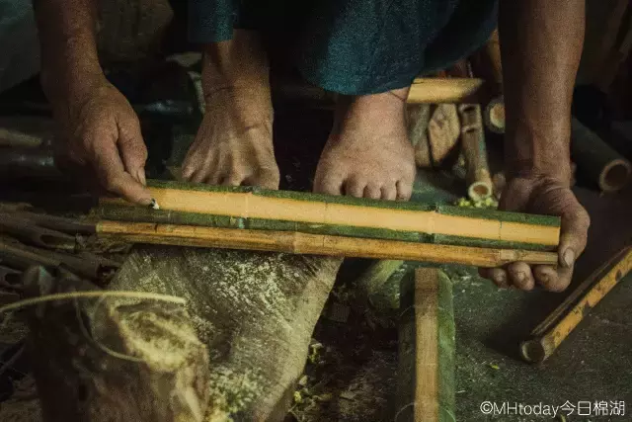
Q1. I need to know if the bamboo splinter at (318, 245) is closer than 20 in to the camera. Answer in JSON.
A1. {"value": false}

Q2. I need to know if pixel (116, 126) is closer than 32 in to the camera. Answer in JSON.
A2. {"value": false}

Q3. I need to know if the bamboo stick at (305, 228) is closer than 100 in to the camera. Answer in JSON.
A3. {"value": true}

